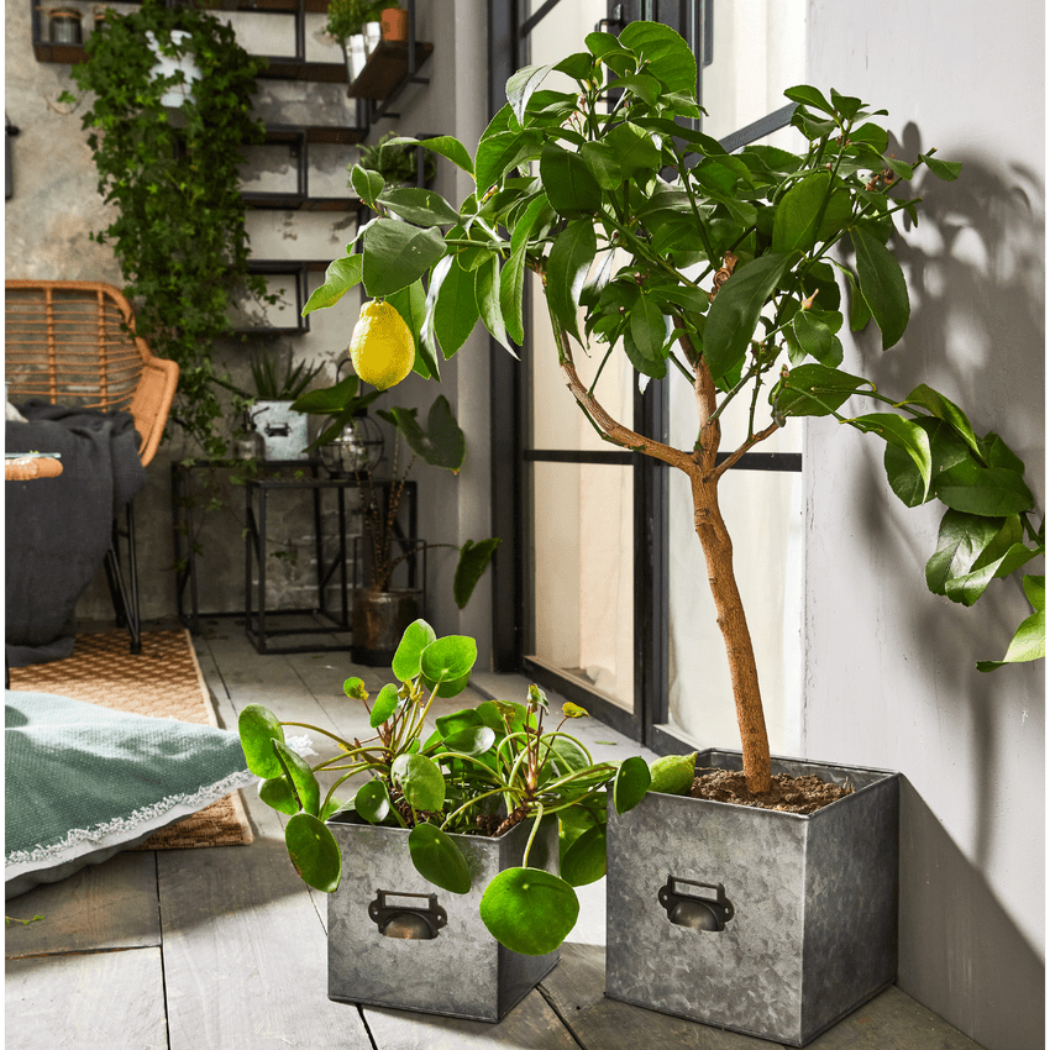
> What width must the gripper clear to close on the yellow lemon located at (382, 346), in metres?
0.06 m
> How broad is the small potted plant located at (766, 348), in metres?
0.64 m
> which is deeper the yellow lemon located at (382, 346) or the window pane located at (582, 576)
The window pane
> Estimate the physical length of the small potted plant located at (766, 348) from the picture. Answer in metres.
0.93 m
